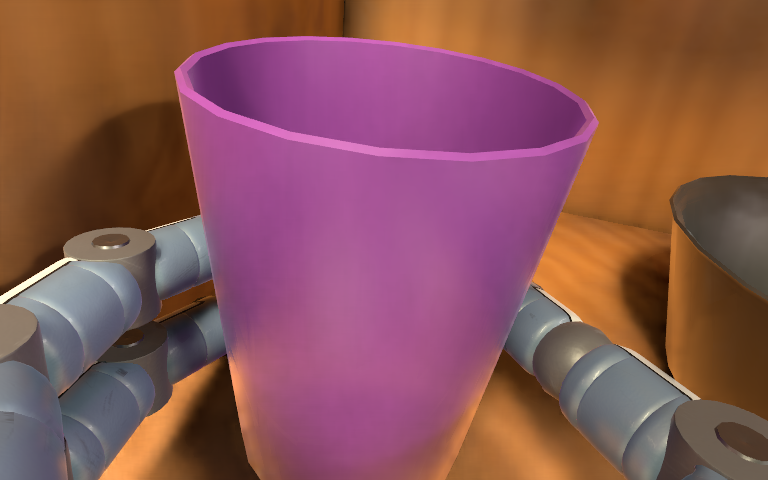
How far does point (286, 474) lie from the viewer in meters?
0.110

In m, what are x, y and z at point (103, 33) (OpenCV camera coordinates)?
(-0.064, -0.047, 0.109)

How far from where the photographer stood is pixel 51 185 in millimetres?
104

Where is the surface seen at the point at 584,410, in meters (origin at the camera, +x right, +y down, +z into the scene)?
(0.038, 0.033, 0.092)

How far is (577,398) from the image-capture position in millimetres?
94

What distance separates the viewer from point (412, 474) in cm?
10.8

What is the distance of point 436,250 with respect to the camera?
68mm

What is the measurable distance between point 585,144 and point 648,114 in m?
0.216

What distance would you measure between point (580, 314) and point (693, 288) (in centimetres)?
6.2

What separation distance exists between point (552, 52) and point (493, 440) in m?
0.197

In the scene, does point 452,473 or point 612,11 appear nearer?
point 452,473

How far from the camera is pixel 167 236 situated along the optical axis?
102 millimetres

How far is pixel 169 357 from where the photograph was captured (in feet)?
0.352

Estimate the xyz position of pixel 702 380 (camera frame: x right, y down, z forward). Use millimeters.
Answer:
(100, 44, 151)

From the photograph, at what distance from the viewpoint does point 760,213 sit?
195 mm

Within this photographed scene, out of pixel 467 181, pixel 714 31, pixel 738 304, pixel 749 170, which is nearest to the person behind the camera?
pixel 467 181

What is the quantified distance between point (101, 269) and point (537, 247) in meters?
0.077

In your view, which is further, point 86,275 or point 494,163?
point 86,275

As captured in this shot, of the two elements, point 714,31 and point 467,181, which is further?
point 714,31

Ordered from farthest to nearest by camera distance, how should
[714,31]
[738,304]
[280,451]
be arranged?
[714,31] → [738,304] → [280,451]

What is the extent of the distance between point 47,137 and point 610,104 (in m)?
0.250

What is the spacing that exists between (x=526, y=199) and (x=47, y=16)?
9.9cm

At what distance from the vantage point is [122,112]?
120 millimetres
